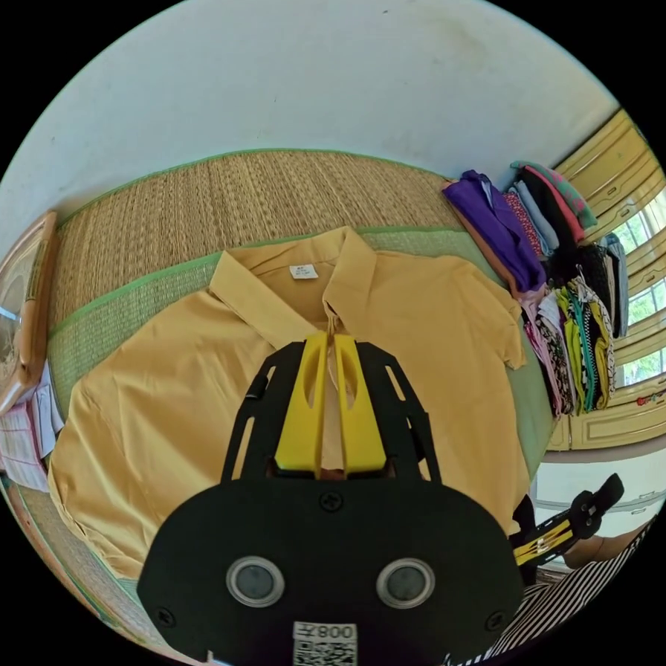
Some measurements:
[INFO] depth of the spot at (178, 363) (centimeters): 20.2
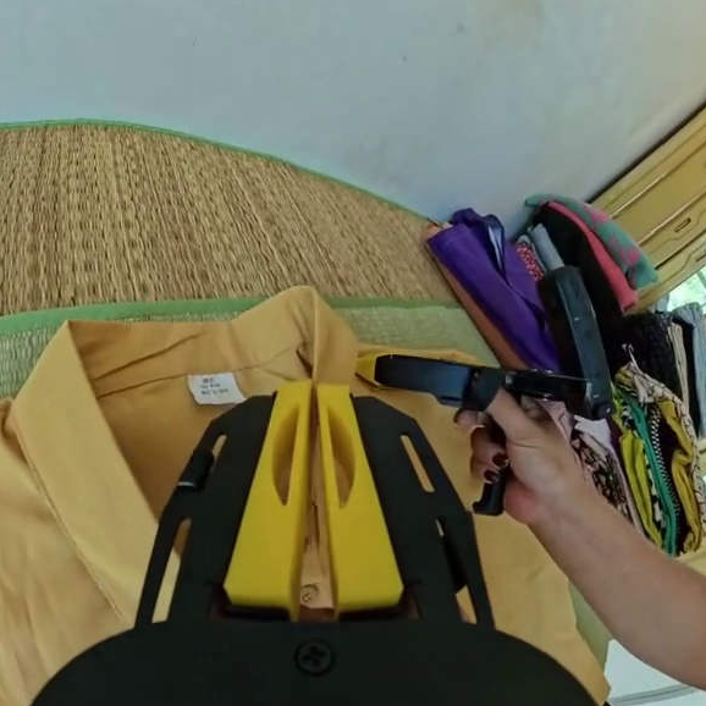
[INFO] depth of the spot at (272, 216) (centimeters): 38.6
